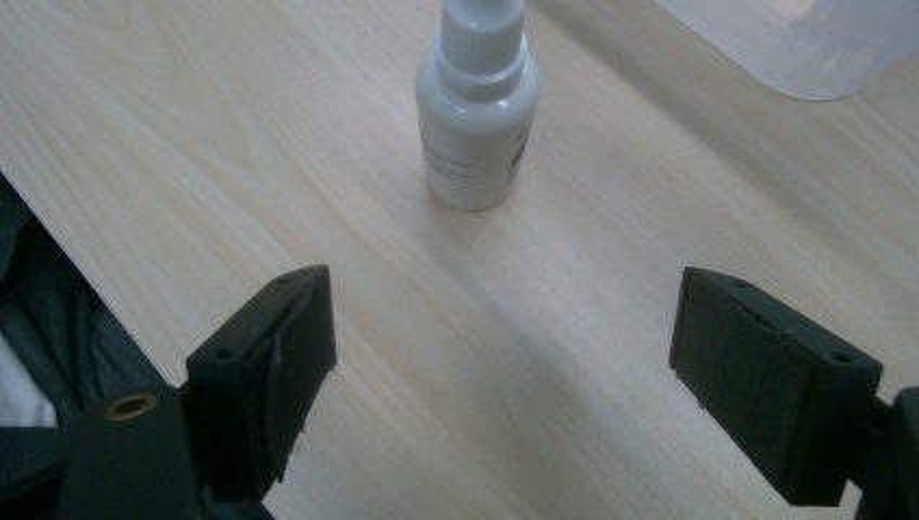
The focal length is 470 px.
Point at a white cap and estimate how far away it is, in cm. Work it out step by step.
Pixel: (484, 44)
Edge pixels: (441, 37), (523, 37)
Size in the image = 523 - 441 = 82 px
Actual size ≈ 1.7 cm
Depth = focal length × actual size / size in the image = 470 × 1.7 / 82 = 9.7 cm
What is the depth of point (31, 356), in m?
0.228
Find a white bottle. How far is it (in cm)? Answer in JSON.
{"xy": [477, 83], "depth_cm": 10.0}
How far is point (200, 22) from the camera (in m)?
0.174
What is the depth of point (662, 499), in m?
0.133
